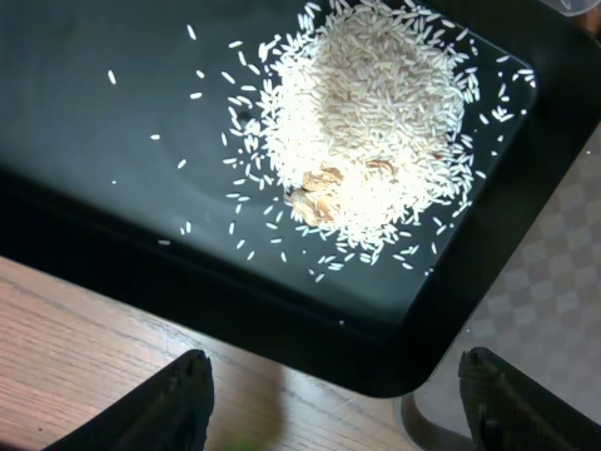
Sideways, where's the black tray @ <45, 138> compared to the fingertips? Use a full sentence.
The lateral offset of the black tray from the gripper fingertips is 0.141 meters left.
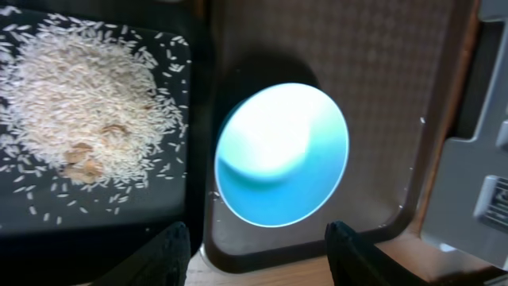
Sideways, where's the black tray @ <66, 257> compared to the fingertips? Use a full sentence.
The lateral offset of the black tray @ <66, 257> from the gripper fingertips is 0.147 meters left.
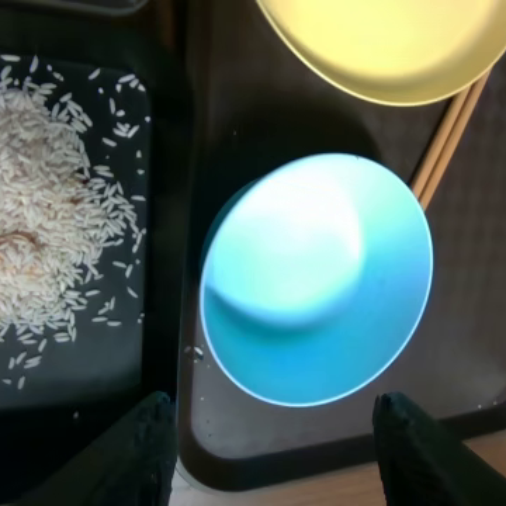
Sideways, where's the blue bowl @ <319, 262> compared to the fingertips? Use a full sentence.
The lateral offset of the blue bowl from the gripper fingertips is 0.027 meters right.
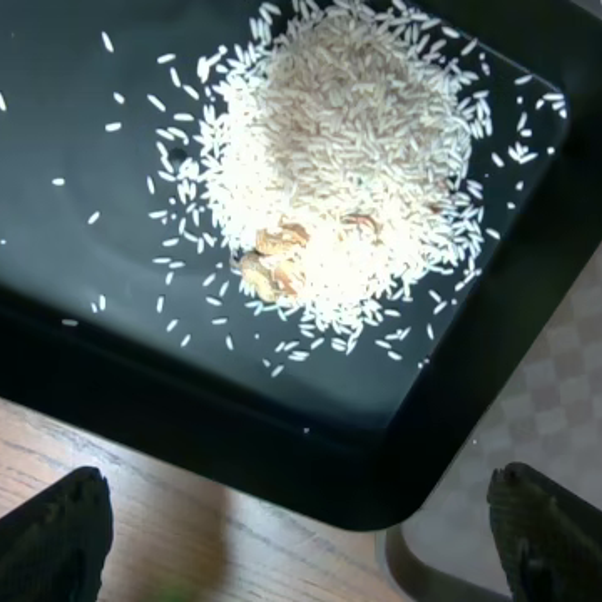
Sideways, where's the black tray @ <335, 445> compared to the fingertips? Use a full sentence.
The lateral offset of the black tray from the gripper fingertips is 0.017 meters right.
